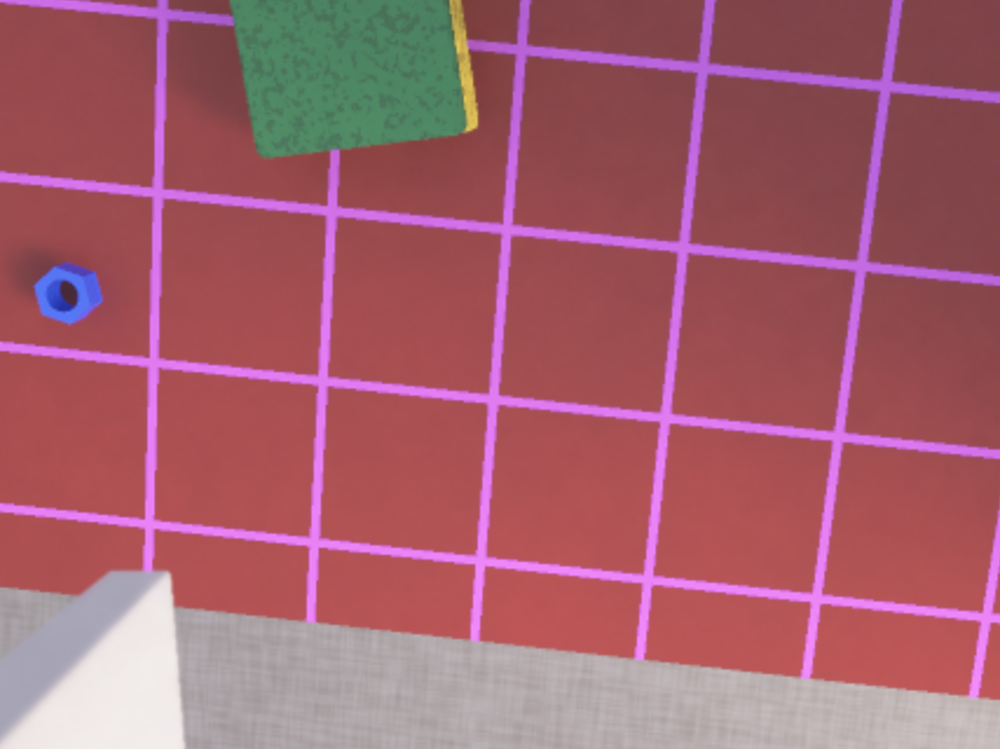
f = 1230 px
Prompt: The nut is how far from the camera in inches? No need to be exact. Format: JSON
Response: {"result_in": 15}

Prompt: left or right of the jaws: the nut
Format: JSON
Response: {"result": "left"}

